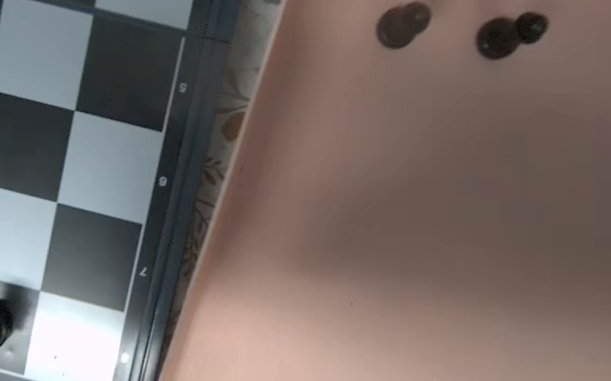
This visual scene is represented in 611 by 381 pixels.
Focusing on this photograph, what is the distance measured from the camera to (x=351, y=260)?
0.176 m

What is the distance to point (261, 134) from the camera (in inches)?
6.47

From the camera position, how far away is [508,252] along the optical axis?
0.188 meters

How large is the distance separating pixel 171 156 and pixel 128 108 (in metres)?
0.019

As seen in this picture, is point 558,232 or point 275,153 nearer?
point 275,153

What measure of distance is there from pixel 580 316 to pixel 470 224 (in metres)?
0.048

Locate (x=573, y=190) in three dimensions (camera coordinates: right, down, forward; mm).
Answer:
(84, 0, 191)

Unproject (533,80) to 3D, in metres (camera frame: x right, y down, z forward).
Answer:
(0.070, -0.034, 0.185)

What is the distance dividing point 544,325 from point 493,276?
2.4cm

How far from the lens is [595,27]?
18.8cm

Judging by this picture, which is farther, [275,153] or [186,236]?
[275,153]

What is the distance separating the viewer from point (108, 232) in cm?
14.0

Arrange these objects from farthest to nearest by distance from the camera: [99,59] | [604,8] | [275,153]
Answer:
[604,8] → [275,153] → [99,59]

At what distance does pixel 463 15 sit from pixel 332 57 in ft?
0.143

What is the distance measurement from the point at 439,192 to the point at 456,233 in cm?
1.4

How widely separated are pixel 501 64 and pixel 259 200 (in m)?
0.089

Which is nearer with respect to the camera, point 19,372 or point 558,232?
point 19,372

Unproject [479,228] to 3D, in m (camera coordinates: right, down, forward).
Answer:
(0.055, 0.012, 0.185)

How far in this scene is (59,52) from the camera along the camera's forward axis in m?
0.132

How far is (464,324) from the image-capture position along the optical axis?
18.7 cm

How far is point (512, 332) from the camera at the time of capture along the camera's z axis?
0.628 feet

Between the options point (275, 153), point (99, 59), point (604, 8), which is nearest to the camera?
point (99, 59)

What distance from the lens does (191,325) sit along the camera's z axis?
165mm
